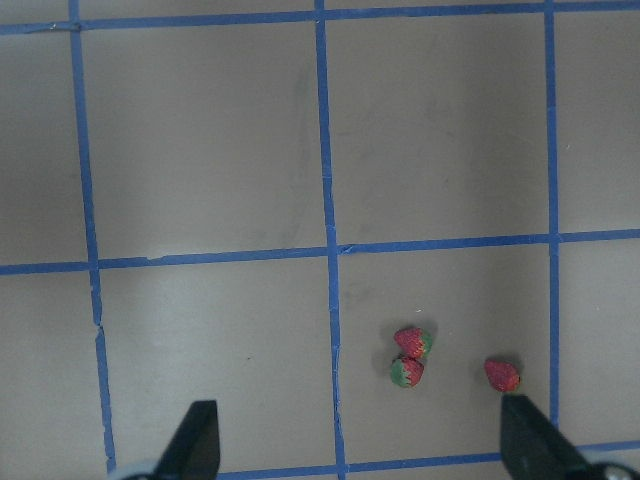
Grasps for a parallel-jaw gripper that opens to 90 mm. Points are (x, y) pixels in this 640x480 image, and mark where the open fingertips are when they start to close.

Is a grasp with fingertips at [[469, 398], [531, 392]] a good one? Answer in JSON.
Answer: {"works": false, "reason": "slips"}

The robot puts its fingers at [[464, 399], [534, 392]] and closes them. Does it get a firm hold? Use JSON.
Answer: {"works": false, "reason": "misses"}

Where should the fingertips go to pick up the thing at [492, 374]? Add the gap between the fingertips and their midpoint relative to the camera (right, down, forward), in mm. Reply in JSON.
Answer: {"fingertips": [[482, 390], [514, 354]], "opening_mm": 52, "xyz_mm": [189, 140, 495]}

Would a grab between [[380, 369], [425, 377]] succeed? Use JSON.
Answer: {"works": true}

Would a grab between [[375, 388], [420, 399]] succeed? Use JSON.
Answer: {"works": false, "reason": "misses"}

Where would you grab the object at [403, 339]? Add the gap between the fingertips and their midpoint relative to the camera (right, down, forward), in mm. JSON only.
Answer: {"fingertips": [[384, 349], [433, 357]], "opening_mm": 53, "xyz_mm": [92, 118, 489]}

